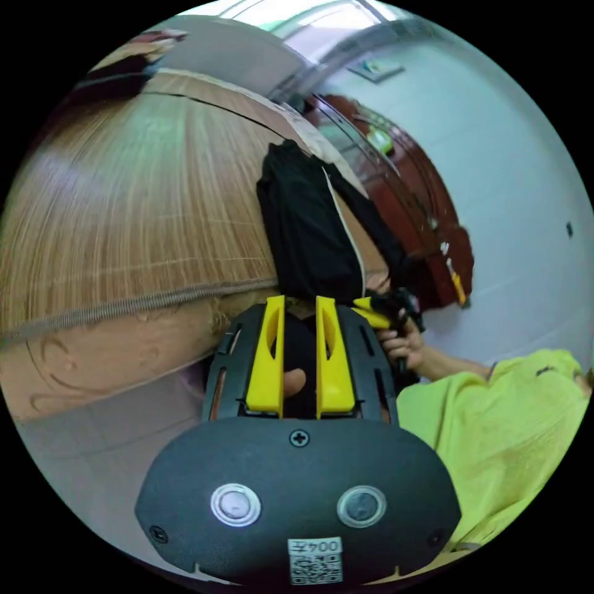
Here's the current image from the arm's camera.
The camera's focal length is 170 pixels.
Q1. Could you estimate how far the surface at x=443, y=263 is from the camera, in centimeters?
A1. 94.4cm.

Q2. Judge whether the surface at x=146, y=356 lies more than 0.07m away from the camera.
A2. Yes.

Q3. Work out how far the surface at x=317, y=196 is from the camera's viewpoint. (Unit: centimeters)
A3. 50.1cm.

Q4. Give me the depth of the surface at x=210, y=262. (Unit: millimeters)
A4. 210mm.

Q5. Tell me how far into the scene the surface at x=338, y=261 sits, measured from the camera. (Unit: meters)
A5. 0.436m.

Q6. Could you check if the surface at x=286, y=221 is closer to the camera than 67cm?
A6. Yes.

